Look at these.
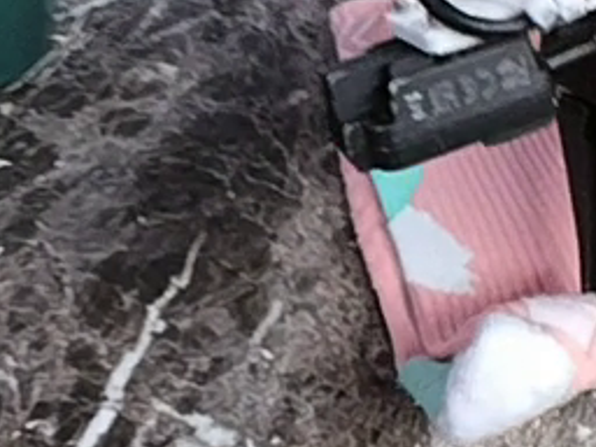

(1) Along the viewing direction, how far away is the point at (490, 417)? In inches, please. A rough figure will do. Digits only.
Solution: 8
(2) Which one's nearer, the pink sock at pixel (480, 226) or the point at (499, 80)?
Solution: point at (499, 80)
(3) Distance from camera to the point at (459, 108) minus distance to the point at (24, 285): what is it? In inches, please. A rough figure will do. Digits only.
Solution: -3
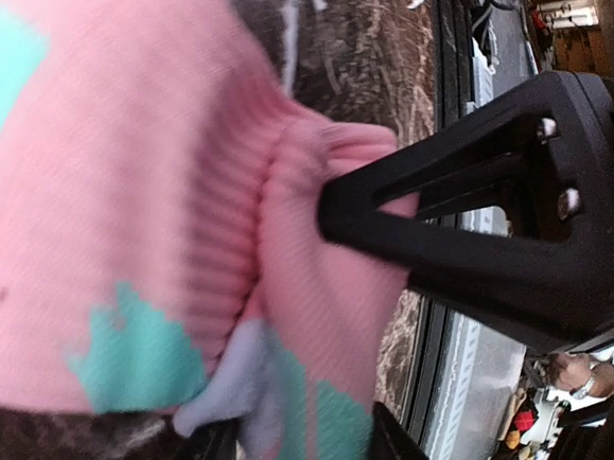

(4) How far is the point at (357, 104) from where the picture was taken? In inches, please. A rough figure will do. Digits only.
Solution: 5
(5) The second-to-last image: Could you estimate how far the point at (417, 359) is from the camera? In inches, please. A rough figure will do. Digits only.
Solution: 10
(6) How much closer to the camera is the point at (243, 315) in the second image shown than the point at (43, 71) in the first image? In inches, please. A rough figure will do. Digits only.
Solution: 8
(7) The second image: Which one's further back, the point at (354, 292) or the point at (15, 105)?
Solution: point at (354, 292)
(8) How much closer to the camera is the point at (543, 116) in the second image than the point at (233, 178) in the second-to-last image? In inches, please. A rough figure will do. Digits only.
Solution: 8
